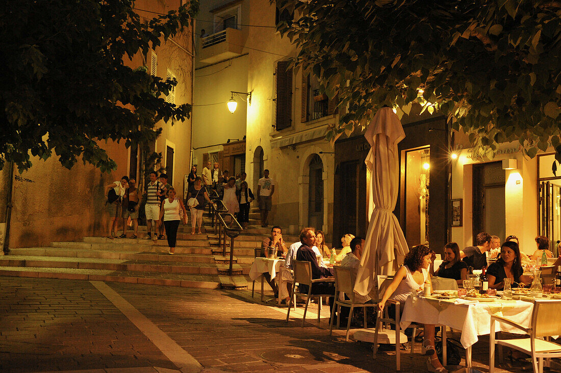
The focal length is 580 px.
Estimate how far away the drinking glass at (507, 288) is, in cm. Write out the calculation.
Opposite edges: (508, 278), (507, 299)
Actual size: about 24.1 cm
Size in pixels = sqrt((508 - 507)^2 + (299 - 278)^2) = 21 px
Distance = focal length * actual size / size in pixels = 580 * 24.1 / 21 = 665.6 cm
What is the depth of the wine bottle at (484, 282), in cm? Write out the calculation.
Opposite edges: (483, 267), (484, 293)
Actual size: about 30.3 cm
Size in pixels = sqrt((484 - 483)^2 + (293 - 267)^2) = 26 px
Distance = focal length * actual size / size in pixels = 580 * 30.3 / 26 = 675.9 cm
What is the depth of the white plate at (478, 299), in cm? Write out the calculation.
Opposite edges: (462, 298), (497, 299)
Actual size: about 35.4 cm
Size in pixels = sqrt((497 - 462)^2 + (299 - 298)^2) = 35 px
Distance = focal length * actual size / size in pixels = 580 * 35.4 / 35 = 586.6 cm
